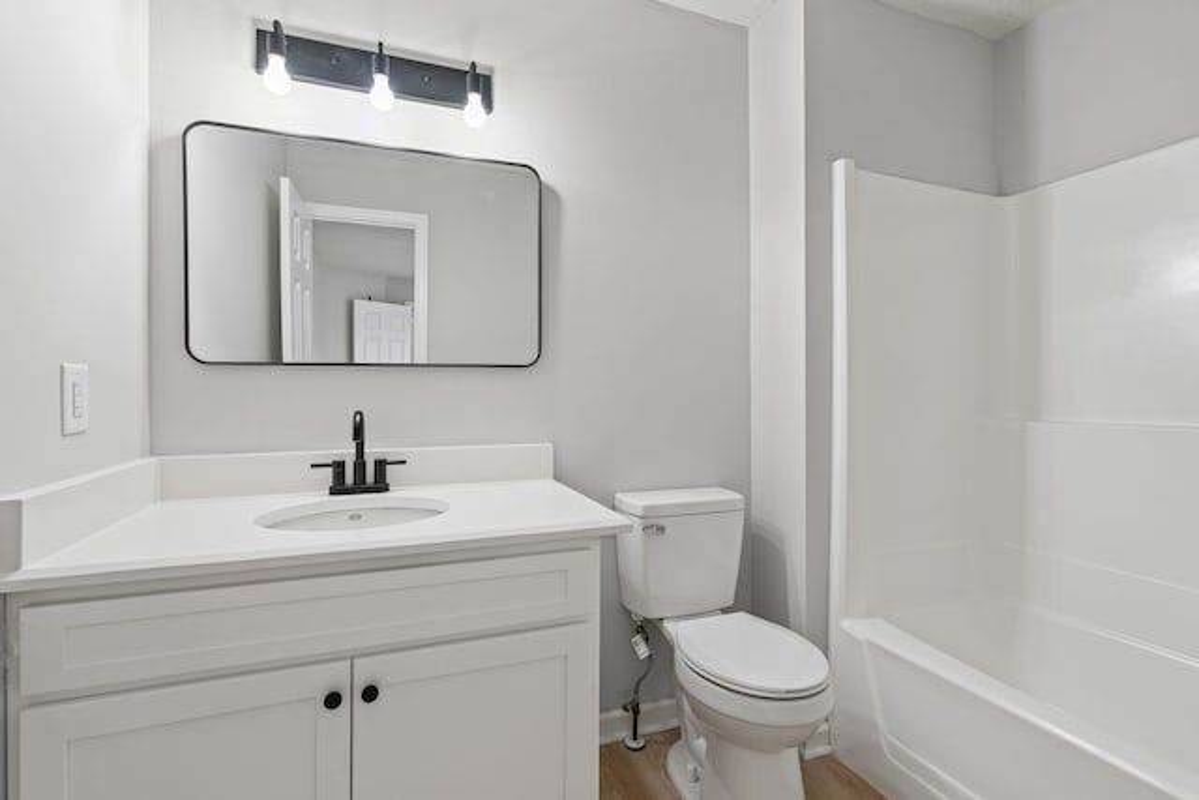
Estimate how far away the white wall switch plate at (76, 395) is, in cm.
111.7
